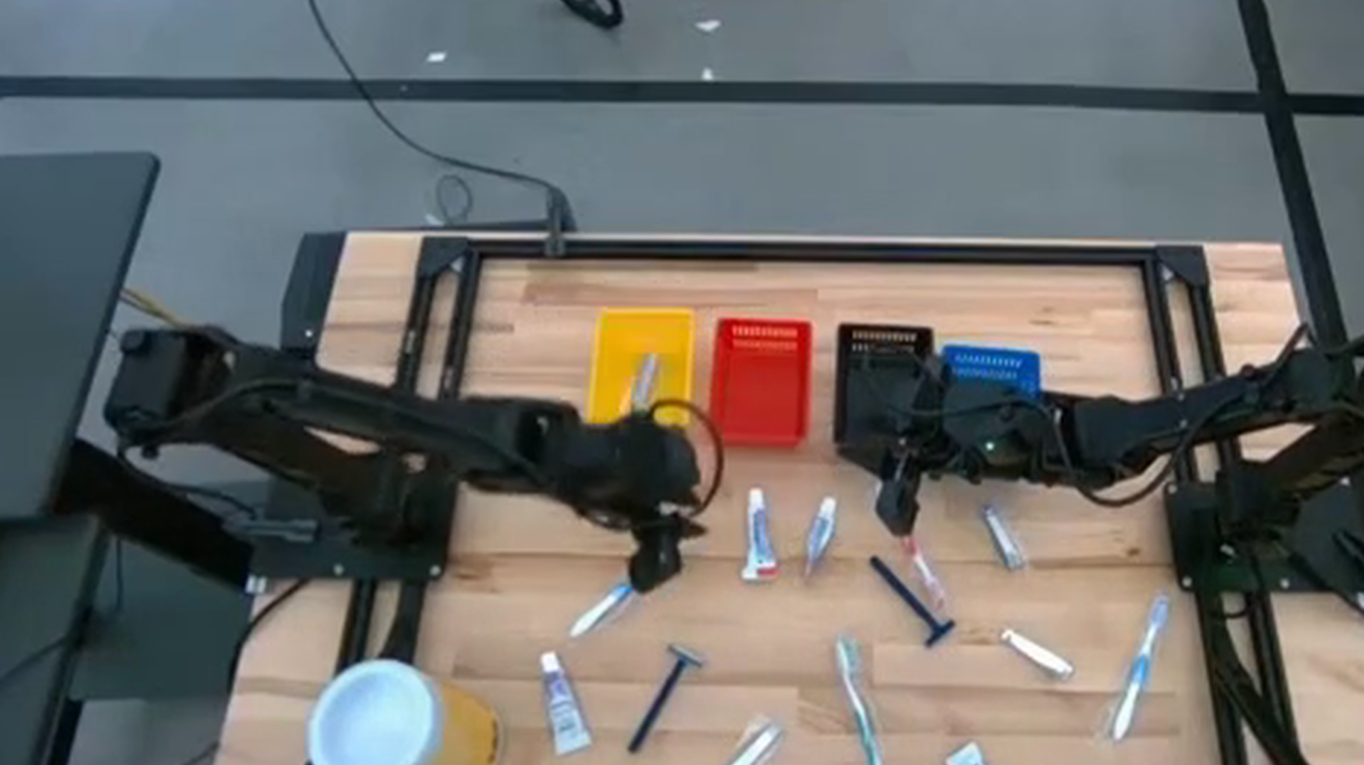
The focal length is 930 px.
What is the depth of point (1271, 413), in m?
0.701
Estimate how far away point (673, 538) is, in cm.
85.8
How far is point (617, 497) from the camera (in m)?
0.850
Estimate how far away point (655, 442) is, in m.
0.793
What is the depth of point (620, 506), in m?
0.858
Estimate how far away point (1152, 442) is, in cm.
77.0
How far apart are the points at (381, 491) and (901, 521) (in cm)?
49.9
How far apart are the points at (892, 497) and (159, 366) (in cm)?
59.8
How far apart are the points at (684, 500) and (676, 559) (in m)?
0.125
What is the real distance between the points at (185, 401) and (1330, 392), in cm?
84.9
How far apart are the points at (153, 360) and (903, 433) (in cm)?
59.6
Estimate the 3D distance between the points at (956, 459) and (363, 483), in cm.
56.6
